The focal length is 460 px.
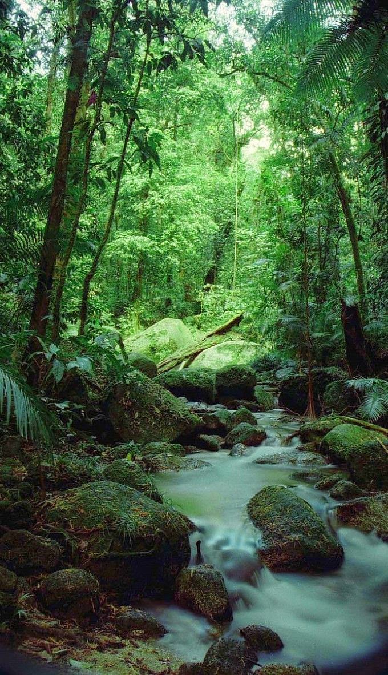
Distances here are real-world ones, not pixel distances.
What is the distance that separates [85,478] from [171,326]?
1432 cm

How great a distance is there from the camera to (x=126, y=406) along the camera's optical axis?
6973 mm

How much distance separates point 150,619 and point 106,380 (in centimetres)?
493

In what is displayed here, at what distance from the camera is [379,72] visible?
2.25 m

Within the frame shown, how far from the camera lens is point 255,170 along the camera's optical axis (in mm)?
23625

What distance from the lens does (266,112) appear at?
72.0 ft

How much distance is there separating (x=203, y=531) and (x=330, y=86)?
3.76m

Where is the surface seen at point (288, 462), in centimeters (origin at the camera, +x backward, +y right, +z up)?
(-672, 138, -182)

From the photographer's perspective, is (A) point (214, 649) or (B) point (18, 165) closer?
(A) point (214, 649)

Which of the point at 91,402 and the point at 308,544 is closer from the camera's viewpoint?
the point at 308,544

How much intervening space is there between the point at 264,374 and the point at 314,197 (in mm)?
5263

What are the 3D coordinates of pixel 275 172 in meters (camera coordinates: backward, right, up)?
(-14.59, 2.60, 5.24)

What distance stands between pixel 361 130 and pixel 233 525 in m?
9.48

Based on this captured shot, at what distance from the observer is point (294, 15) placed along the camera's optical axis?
7.20ft

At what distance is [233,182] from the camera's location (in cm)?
2441

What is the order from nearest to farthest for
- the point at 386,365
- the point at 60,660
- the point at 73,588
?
the point at 60,660, the point at 73,588, the point at 386,365

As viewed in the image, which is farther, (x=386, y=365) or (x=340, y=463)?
(x=386, y=365)

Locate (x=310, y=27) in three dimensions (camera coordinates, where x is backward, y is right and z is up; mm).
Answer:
(-2277, 576, 1534)

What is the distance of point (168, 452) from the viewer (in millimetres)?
6531

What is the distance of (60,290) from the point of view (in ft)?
14.3

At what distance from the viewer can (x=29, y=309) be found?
573 centimetres

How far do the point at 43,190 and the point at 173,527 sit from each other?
12.3 feet

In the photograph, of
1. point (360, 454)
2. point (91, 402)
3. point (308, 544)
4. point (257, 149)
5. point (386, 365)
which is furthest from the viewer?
point (257, 149)
